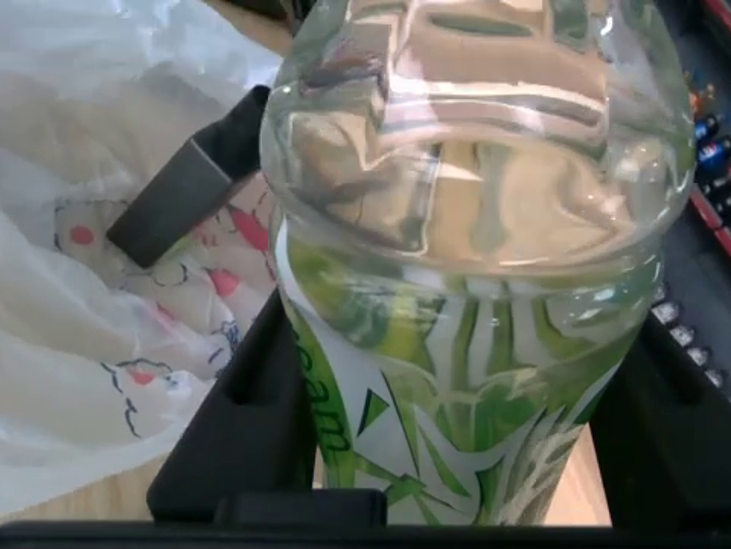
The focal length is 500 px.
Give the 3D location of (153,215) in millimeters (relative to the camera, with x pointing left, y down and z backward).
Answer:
(129, -36, -319)

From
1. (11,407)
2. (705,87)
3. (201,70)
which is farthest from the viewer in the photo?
(705,87)

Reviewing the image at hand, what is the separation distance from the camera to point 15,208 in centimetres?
30.1

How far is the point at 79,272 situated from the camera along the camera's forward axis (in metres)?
0.29

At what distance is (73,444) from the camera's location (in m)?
0.21

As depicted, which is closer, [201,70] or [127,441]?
[127,441]

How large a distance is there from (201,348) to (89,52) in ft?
0.56

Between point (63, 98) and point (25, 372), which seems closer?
point (25, 372)

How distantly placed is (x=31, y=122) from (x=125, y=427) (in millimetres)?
178

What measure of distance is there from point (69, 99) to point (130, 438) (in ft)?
0.60

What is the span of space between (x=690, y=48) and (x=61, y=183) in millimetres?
1980

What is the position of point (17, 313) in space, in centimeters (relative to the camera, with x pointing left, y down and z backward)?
(16.3, 1.8, -25.1)

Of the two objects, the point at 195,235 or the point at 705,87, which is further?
the point at 705,87

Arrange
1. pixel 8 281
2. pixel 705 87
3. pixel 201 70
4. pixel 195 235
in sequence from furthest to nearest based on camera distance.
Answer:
pixel 705 87 > pixel 195 235 > pixel 201 70 > pixel 8 281

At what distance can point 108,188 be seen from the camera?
1.159 feet

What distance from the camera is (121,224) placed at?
331mm

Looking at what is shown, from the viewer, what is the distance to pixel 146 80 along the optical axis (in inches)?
11.44

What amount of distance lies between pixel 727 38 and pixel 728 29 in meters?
0.03

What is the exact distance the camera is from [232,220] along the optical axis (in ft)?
1.40

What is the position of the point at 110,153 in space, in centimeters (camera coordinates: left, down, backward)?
(16.5, -7.9, -34.2)

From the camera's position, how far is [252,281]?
15.57 inches

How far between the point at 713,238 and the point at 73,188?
1890 mm

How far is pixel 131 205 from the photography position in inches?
12.76
